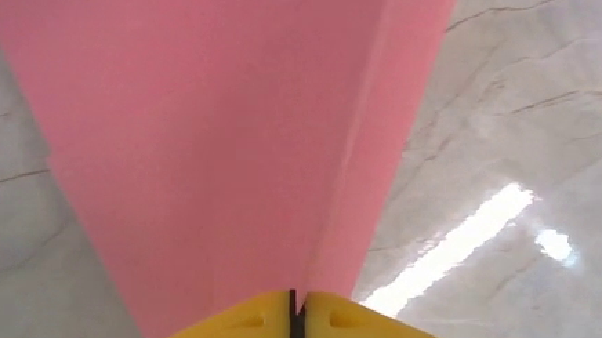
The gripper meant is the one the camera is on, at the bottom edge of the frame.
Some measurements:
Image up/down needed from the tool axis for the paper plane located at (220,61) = Up
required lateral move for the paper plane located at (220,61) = Left
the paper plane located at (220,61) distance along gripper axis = 1.6 in
